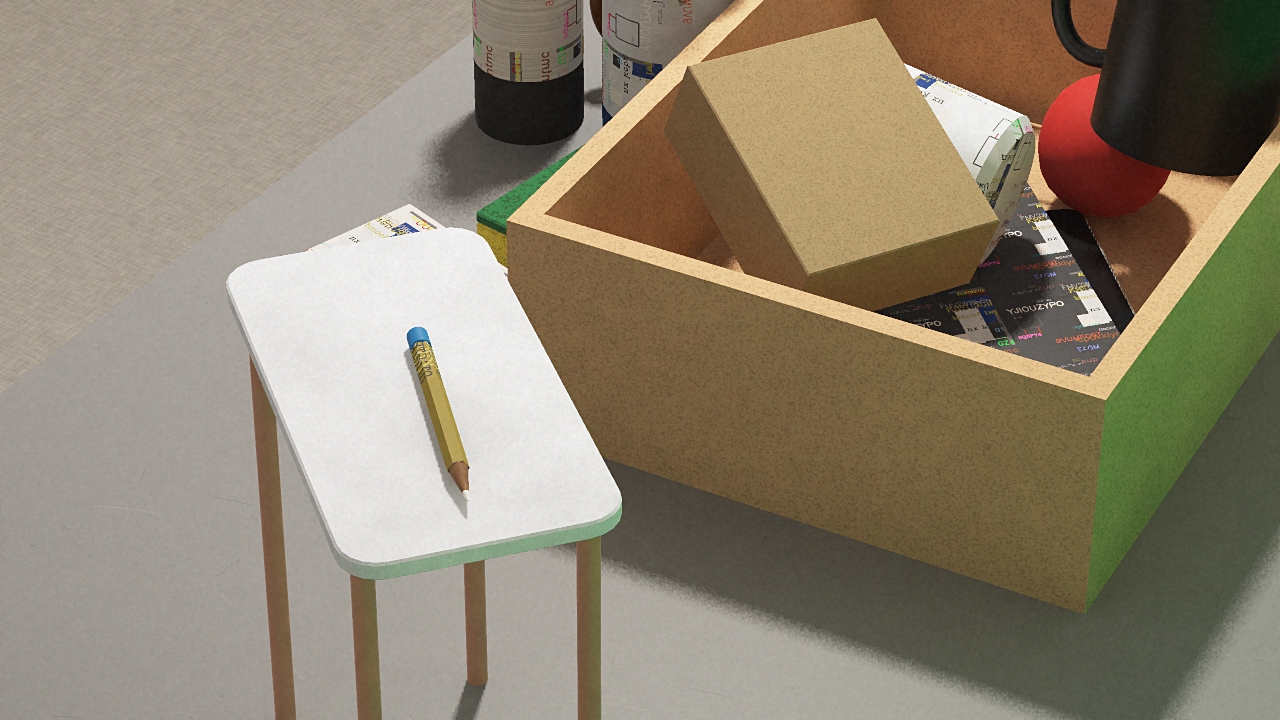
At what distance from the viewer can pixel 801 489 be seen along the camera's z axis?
1.666 metres

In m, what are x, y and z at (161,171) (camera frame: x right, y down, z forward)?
(-0.416, -0.164, 3.107)

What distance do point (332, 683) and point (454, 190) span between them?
40.6cm

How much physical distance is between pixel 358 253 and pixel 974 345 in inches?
11.71

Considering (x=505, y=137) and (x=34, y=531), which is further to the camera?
(x=505, y=137)

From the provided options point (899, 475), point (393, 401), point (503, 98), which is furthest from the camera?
point (503, 98)

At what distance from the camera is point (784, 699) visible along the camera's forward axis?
5.162 ft

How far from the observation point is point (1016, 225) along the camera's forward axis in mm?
1830

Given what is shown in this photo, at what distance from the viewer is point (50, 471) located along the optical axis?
1707 millimetres

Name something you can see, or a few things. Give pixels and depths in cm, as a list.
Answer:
- box [831,169]: 166.4 cm

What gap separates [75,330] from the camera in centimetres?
290.9

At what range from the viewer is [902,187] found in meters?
1.667

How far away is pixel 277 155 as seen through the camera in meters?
3.129

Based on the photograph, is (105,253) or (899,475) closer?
(899,475)

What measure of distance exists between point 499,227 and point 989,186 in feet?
0.854

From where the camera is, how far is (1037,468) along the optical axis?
5.221 feet

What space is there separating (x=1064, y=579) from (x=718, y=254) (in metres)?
0.322

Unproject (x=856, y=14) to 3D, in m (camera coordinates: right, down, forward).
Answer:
(0.119, -0.189, 1.962)
